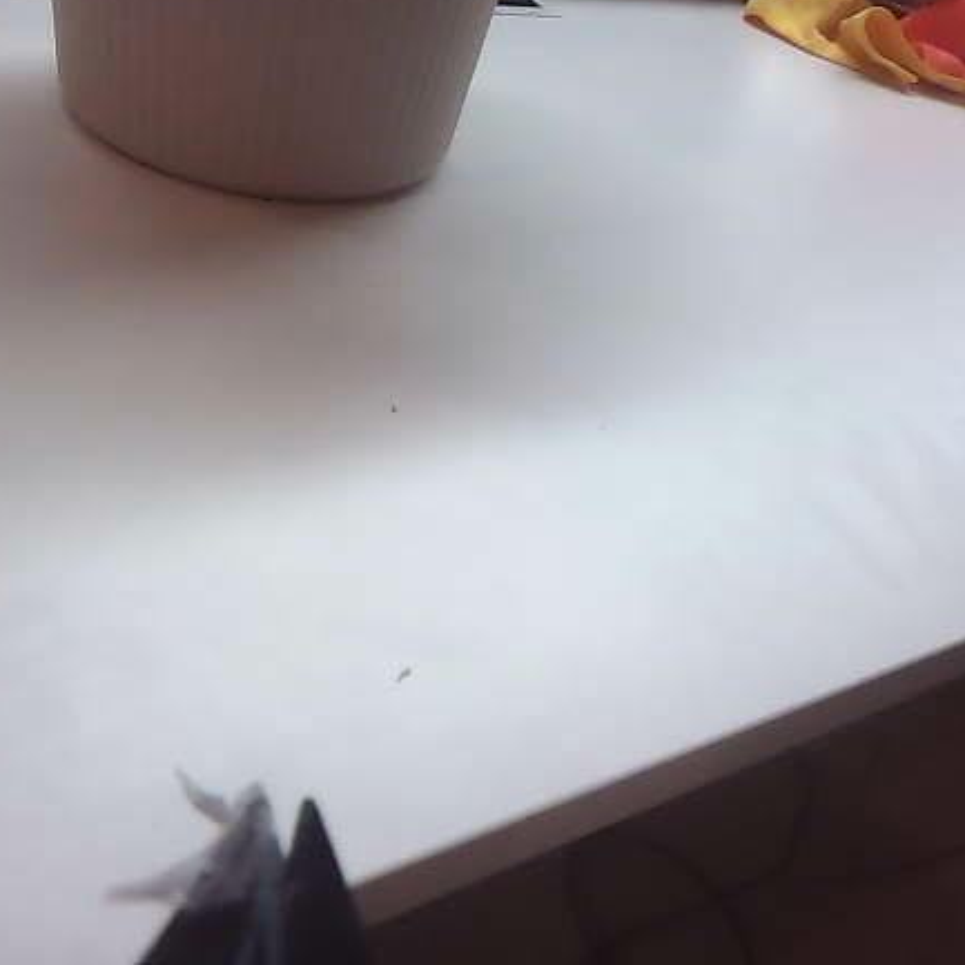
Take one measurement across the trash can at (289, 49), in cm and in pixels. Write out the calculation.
Physical size ≈ 18.5 cm
Edge pixels: (56, 49), (480, 49)
Apparent size = 480 − 56 = 424 px
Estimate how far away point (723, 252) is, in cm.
48.7
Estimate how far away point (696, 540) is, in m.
0.32
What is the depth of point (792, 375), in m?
0.41
